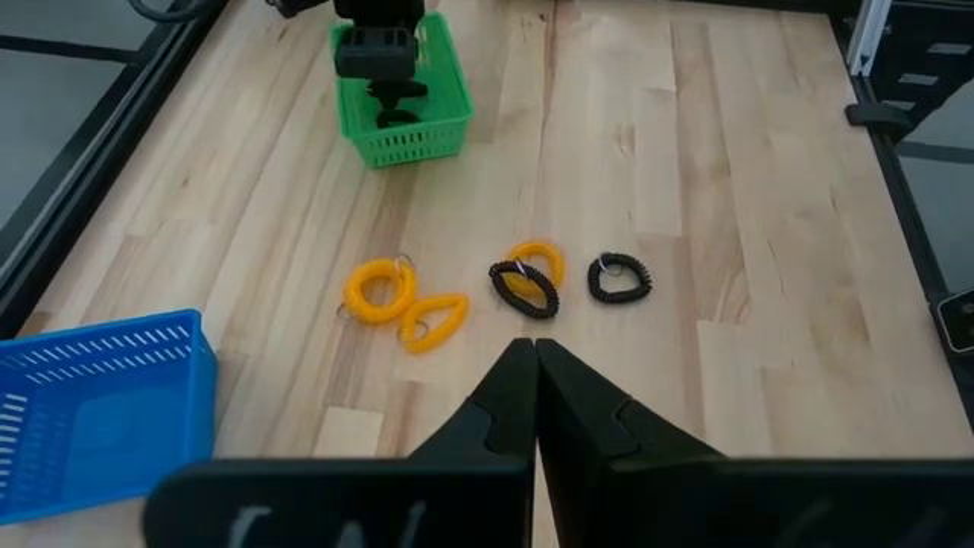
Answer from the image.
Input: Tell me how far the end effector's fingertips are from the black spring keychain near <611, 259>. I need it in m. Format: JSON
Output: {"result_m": 0.321}
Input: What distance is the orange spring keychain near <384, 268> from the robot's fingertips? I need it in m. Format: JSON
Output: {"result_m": 0.304}
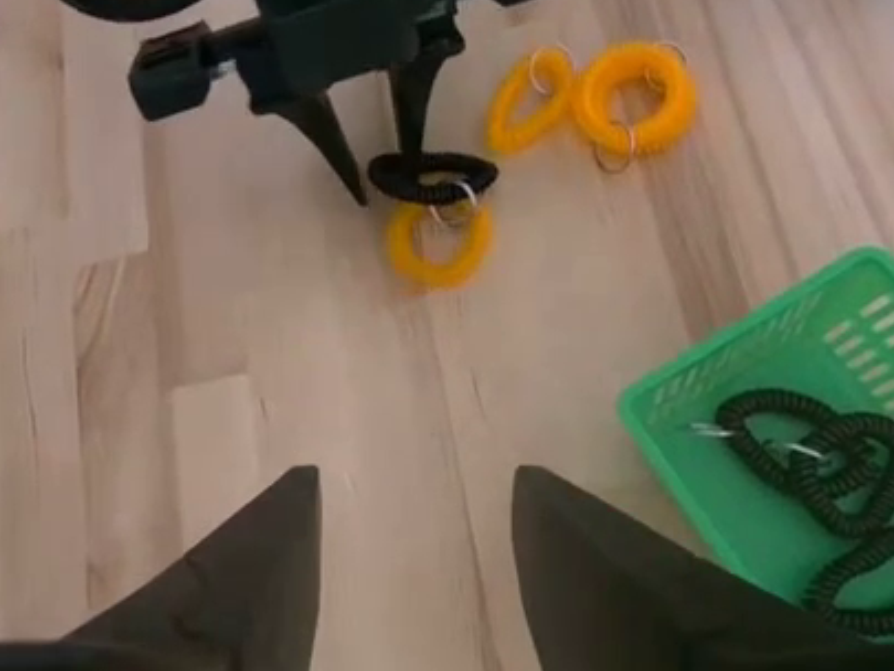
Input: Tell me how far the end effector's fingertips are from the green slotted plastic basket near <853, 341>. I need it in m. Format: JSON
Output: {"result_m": 0.264}
